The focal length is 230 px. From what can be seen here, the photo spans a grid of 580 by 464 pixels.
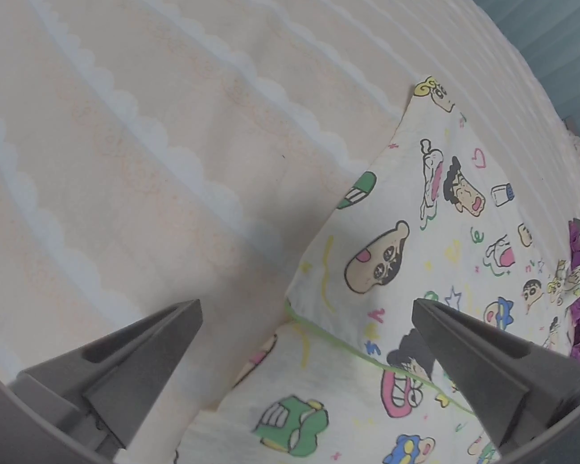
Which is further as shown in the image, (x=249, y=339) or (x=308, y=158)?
(x=308, y=158)

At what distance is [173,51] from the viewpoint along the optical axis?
12.0cm

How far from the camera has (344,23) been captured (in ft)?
0.57

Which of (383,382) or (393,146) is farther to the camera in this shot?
(393,146)

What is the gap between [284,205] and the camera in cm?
13.2

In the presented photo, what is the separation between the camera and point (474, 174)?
7.46 inches

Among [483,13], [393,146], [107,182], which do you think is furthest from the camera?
[483,13]

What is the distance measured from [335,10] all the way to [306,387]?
1.066ft

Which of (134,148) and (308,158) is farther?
(308,158)

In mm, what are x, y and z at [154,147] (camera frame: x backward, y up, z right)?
(-113, 44, -76)

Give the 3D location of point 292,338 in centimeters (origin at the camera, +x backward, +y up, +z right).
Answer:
(-12.0, -5.7, 0.1)

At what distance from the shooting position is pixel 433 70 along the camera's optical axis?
8.18 inches

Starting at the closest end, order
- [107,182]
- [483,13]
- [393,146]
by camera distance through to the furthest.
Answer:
[107,182] < [393,146] < [483,13]

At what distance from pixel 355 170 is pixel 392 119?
69 mm

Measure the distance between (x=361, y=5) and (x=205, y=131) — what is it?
26.2 cm

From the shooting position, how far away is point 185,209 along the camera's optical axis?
0.380ft

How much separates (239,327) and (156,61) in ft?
0.56

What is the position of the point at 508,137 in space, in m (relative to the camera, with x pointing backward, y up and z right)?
(-0.253, 0.136, 0.346)

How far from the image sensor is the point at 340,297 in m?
0.13

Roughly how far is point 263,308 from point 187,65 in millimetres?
158

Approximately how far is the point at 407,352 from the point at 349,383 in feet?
0.16

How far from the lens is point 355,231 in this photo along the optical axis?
0.14 m

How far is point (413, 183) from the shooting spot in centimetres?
16.0
